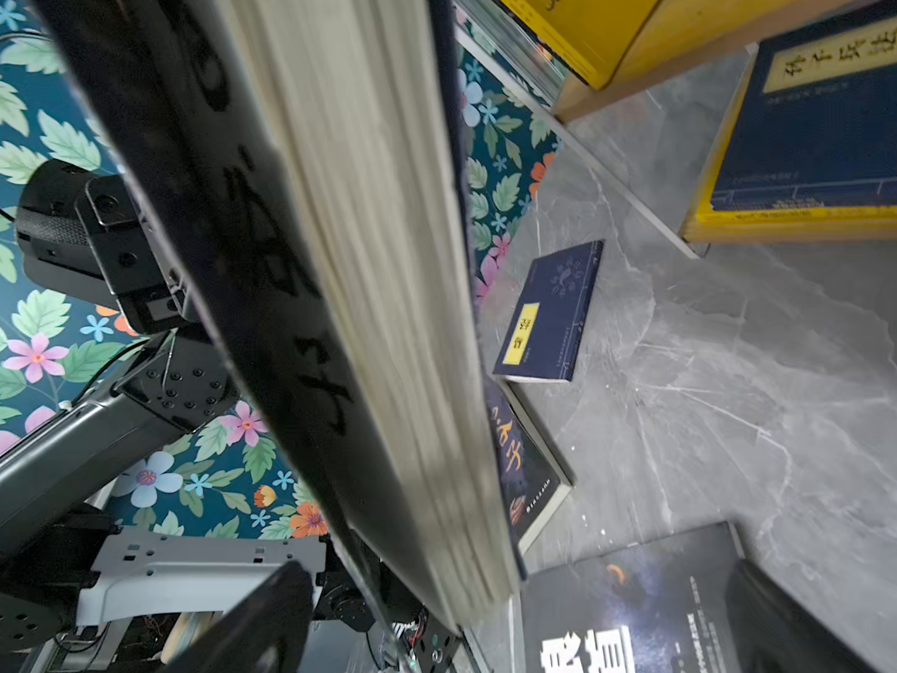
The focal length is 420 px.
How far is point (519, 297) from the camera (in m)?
0.634
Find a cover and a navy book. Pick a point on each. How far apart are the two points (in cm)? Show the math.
Cover: pixel (628, 643), depth: about 31.9 cm
Navy book: pixel (537, 356), depth: about 54.8 cm
Difference in the image plane: about 20.4 cm
Depth difference = 54.8 - 31.9 = 22.9 cm
Distance = sqrt(difference in the image plane^2 + depth difference^2) = sqrt(20.4^2 + 22.9^2) = 30.7 cm
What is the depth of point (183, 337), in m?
0.281
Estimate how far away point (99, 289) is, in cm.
26.4
